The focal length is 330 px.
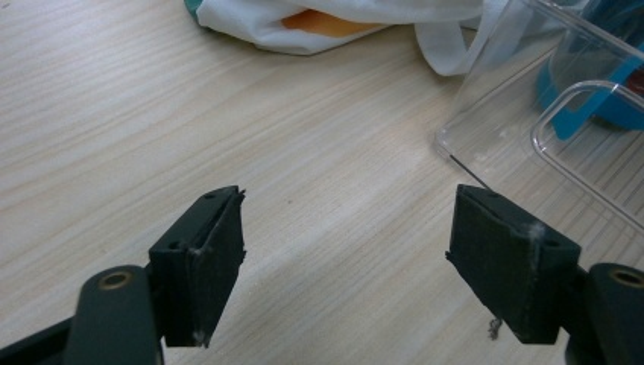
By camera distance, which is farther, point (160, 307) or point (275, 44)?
point (275, 44)

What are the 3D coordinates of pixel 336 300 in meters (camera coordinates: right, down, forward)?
(0.006, 0.044, 0.123)

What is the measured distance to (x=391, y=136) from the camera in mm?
167

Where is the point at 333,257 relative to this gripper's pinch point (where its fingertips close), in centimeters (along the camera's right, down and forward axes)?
(-0.6, 2.4, 1.9)

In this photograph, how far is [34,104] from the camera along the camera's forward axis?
16.0 cm

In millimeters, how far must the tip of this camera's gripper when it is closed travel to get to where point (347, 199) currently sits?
33

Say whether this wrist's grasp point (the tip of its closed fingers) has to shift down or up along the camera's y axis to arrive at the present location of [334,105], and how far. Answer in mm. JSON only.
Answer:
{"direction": "up", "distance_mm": 47}

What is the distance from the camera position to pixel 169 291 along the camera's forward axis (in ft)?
0.215

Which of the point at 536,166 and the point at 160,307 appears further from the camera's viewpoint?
the point at 536,166

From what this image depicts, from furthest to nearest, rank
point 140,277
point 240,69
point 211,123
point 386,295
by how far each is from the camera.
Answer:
point 240,69 > point 211,123 > point 386,295 > point 140,277

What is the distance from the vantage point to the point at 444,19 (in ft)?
0.588

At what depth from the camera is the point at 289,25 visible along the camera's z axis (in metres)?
0.182

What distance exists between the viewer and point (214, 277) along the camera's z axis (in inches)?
2.92

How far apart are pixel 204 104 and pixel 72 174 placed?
0.217 ft

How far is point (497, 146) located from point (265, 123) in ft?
0.391

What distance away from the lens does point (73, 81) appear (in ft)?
0.555

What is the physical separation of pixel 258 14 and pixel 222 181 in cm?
9.1

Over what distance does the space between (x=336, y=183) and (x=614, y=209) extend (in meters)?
0.132

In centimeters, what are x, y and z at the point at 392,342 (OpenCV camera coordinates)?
(2.6, 5.8, 11.7)

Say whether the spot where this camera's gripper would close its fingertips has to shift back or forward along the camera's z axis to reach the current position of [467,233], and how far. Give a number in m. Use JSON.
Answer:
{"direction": "back", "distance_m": 0.026}

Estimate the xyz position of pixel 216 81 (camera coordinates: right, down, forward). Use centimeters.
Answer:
(-5.6, -5.4, 17.6)

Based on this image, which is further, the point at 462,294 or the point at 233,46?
the point at 233,46

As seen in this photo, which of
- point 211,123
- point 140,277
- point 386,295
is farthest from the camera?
point 211,123

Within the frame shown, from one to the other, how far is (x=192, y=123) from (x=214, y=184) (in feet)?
0.123

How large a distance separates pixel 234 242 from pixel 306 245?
0.049m

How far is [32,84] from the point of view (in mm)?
166

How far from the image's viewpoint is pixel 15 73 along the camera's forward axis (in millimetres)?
169
